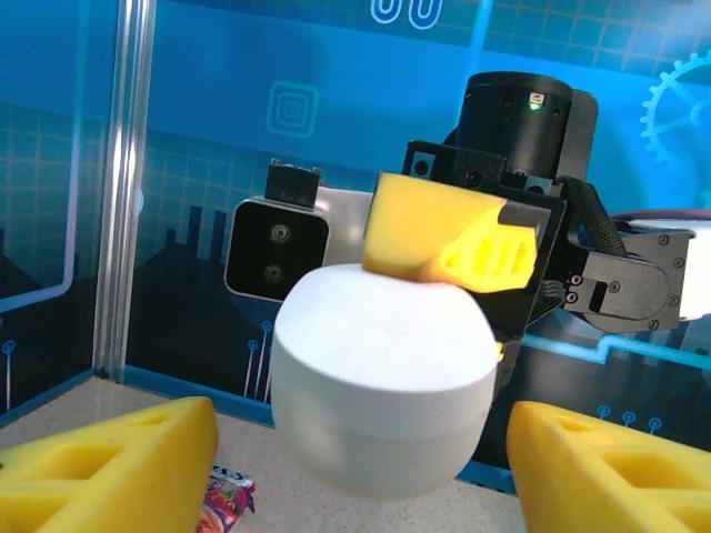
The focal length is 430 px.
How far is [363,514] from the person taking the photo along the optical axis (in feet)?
1.716

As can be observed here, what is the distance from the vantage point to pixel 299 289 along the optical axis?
86 mm

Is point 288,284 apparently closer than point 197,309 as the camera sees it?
Yes

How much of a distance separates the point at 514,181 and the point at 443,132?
0.477 meters

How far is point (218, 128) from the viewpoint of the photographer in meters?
0.670

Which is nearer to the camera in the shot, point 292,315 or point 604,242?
point 292,315

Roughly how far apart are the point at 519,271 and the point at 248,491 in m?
0.452

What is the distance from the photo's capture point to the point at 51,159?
0.578 m

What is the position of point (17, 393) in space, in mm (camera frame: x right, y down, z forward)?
(-482, 182, 610)

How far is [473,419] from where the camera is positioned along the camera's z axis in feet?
0.214

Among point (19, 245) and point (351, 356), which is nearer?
point (351, 356)

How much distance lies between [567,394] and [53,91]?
83.2cm

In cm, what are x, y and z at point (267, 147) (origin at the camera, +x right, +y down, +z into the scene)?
(-13.5, -18.2, 66.2)

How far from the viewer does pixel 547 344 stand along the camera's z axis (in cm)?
63.6

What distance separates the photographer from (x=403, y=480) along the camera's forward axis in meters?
0.064

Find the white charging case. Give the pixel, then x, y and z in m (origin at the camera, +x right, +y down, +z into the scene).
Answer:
[383, 378], at (0.004, 0.016, 0.061)

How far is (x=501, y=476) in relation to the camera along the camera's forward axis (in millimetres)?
670

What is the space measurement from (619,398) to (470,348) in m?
0.698
